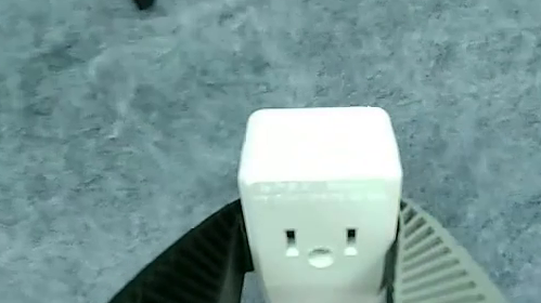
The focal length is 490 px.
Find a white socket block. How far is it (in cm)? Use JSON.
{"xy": [321, 168], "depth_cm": 10.4}
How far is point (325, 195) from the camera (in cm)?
10.5
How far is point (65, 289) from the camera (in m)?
0.155
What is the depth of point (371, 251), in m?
0.115
